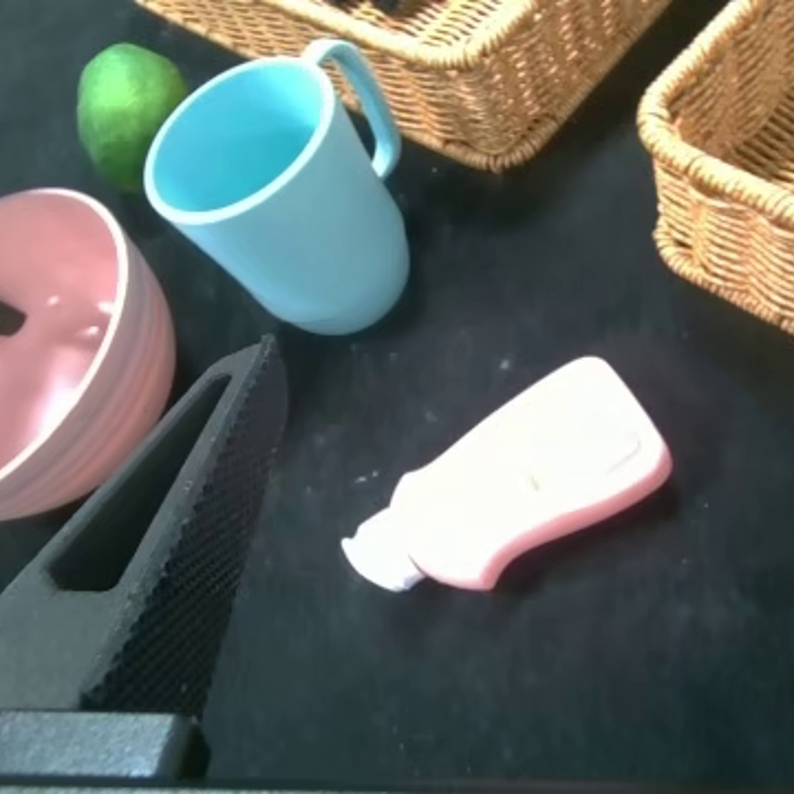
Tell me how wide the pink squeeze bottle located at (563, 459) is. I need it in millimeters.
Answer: 45 millimeters
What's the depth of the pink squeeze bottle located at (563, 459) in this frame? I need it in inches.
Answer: 9.5 inches
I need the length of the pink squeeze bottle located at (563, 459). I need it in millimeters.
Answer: 111 millimeters
